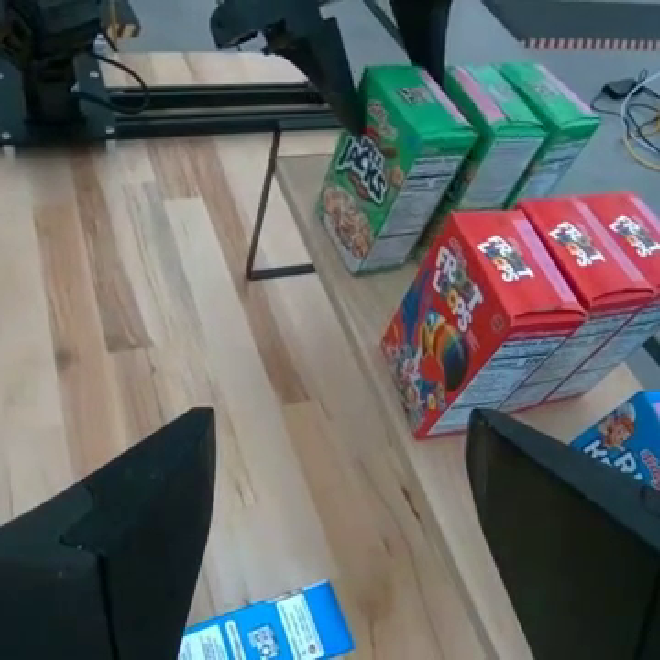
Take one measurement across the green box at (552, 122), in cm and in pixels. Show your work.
Actual size ≈ 7.5 cm
Endpoints: (546, 68), (559, 179)
Size in the image = √((559 − 546)² + (179 − 68)²) = 112 px
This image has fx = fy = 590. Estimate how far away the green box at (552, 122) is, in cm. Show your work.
Depth = focal length × actual size / size in the image = 590 × 7.5 / 112 = 39.5 cm
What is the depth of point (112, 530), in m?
0.062
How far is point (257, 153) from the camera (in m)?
0.728
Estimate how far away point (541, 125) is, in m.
0.372
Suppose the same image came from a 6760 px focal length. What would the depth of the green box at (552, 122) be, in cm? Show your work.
Depth = focal length × actual size / size in the image = 6760 × 7.5 / 112 = 452.7 cm
